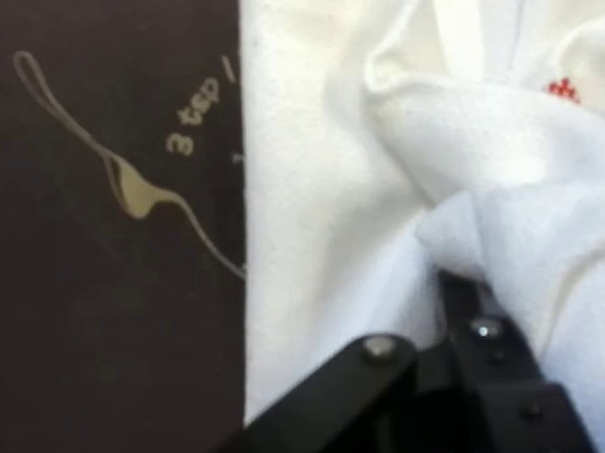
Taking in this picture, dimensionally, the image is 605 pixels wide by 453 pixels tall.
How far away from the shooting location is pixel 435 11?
5.90 inches

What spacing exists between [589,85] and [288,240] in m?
0.070

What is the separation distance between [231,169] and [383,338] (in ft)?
0.220

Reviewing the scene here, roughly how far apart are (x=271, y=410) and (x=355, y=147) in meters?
0.064

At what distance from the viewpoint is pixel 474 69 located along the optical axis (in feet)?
0.495

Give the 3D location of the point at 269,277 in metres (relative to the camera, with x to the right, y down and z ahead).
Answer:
(-0.007, 0.011, 0.158)

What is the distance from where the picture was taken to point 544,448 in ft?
0.291

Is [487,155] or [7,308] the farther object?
[7,308]

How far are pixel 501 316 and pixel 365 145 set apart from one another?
0.047 m

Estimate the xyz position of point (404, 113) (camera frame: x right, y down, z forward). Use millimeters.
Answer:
(21, -23, 147)

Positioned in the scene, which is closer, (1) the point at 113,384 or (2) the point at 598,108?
(2) the point at 598,108

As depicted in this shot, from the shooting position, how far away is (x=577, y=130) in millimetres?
136

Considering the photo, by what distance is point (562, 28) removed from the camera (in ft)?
0.475

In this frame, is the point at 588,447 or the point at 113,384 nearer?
the point at 588,447

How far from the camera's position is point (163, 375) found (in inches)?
7.44

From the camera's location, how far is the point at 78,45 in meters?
0.166

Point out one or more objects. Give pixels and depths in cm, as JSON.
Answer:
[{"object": "towel", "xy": [326, 113], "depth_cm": 15.3}]

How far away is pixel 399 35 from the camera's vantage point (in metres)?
0.148
